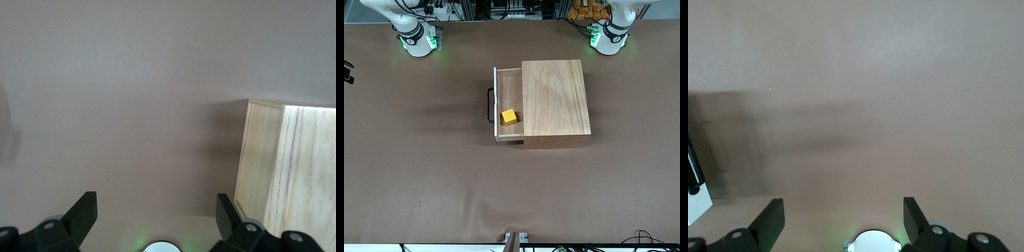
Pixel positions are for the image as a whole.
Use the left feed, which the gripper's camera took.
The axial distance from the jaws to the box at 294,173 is 27 cm.
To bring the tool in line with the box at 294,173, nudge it right.
